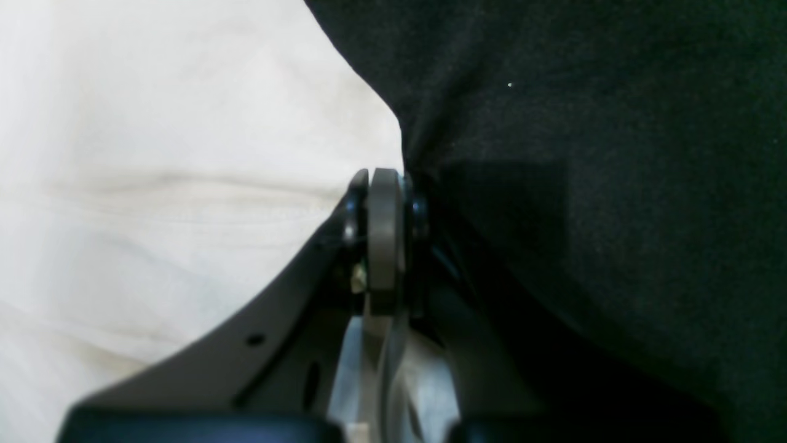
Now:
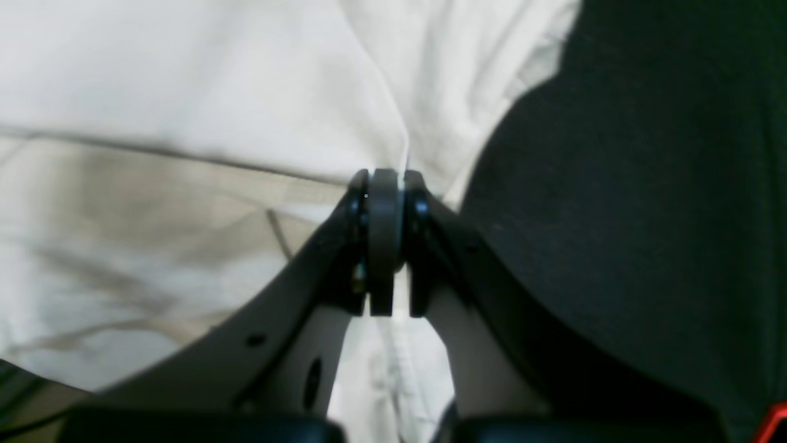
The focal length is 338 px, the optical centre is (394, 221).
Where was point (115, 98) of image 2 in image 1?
out of view
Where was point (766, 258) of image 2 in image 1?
out of view
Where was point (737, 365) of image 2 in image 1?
out of view
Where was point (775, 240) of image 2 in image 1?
out of view
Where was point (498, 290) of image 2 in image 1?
on the gripper
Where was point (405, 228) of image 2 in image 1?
on the gripper
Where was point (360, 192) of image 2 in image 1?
on the gripper
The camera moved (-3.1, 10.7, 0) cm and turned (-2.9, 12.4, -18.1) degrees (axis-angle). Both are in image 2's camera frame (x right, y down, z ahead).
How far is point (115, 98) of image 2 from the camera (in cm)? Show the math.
Same point in image 1: out of view, so can't triangulate
Depth by eye ≈ 12.9 cm
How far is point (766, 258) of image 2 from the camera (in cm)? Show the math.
Same point in image 1: out of view, so can't triangulate
Depth by eye ≈ 15.3 cm
